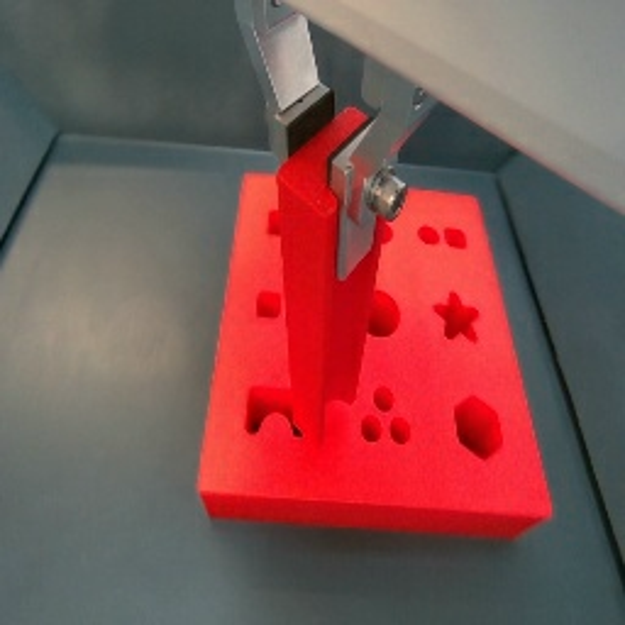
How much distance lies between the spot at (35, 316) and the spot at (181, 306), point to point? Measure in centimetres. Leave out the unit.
12.7
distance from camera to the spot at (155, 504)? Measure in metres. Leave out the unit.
0.274
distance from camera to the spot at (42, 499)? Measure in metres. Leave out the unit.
0.270
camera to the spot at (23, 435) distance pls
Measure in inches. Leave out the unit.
11.4
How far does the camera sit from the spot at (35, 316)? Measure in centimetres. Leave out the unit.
33.5
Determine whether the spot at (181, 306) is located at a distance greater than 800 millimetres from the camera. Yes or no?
no
